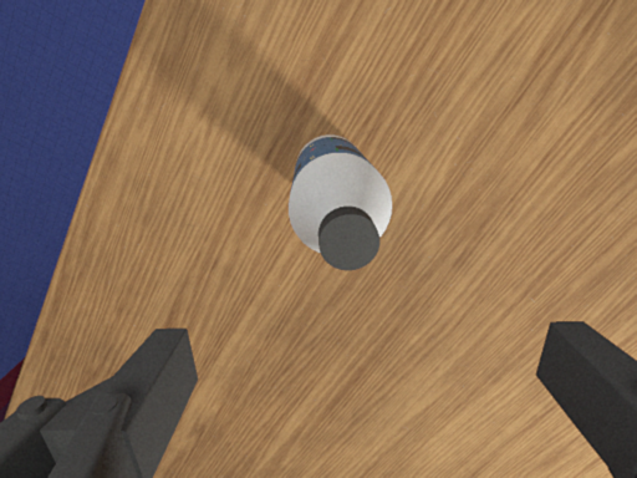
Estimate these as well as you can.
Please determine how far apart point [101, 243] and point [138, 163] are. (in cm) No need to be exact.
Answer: 10 cm
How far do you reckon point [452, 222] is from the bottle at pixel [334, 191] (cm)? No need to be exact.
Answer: 21 cm
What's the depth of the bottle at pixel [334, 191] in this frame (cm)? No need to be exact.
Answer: 18 cm
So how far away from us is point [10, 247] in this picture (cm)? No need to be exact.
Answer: 127 cm
